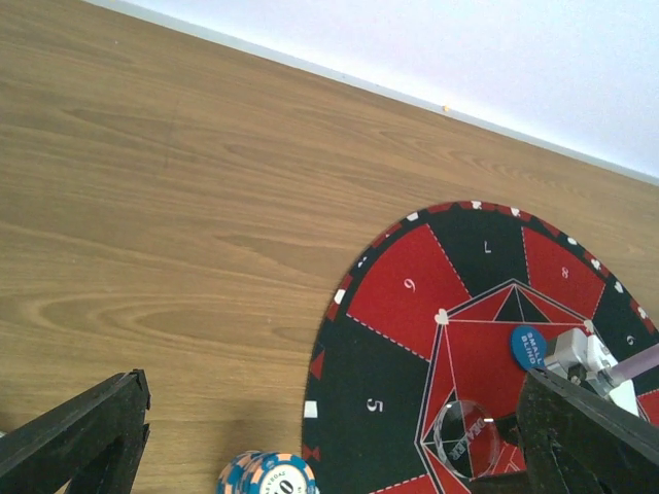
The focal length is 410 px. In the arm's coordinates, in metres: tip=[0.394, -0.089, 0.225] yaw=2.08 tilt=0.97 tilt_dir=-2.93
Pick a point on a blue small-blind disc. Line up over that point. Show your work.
Blue small-blind disc: at (529, 347)
Going straight down, the gripper lands at: (207, 432)
Gap right in the image ~ 0.305 m
Gap up in the image ~ 0.081 m
Image right, in the arm's axes = (cos(yaw), sin(yaw)) = (cos(2.08), sin(2.08)) = (-0.487, 0.873)
Image up, in the arm's axes = (-sin(yaw), cos(yaw)) = (-0.873, -0.487)
Move = gap right * image right + gap up * image up = 0.305 * (-0.487, 0.873) + 0.081 * (-0.873, -0.487) = (-0.219, 0.227) m
Goal = tip + move = (0.394, -0.089) + (-0.219, 0.227) = (0.175, 0.138) m
Length of the move = sqrt((-0.219)**2 + 0.227**2) = 0.315 m
Lined up already (within 0.02 m)? 0.315 >= 0.02, so no
